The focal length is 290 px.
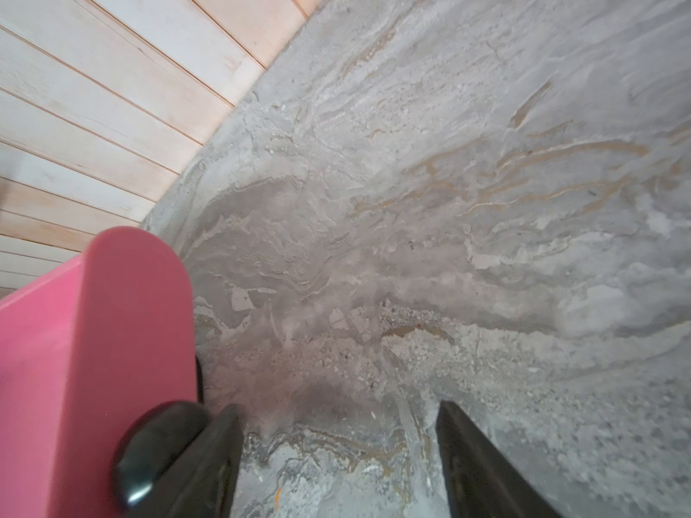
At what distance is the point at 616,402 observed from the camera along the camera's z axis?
0.107 meters

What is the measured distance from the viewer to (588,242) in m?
0.120

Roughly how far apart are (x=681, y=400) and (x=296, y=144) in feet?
0.858

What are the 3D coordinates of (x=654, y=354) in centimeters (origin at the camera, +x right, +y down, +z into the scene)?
(10.9, 3.1, 10.3)

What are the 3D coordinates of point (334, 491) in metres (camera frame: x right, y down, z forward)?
(-0.006, 0.126, 0.169)

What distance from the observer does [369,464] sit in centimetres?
15.9

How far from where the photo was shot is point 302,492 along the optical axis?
0.597 ft

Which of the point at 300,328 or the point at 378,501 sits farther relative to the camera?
the point at 300,328

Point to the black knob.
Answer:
[155,447]

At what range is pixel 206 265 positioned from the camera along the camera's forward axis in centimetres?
31.7

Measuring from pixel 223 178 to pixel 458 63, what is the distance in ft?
0.858

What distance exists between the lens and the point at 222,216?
0.316 metres

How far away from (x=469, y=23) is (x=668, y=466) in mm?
211

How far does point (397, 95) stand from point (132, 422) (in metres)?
0.214

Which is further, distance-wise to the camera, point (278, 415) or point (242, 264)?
point (242, 264)

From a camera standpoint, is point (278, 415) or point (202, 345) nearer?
point (278, 415)

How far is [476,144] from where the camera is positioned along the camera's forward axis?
0.156 m

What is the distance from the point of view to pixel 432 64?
18.3 cm
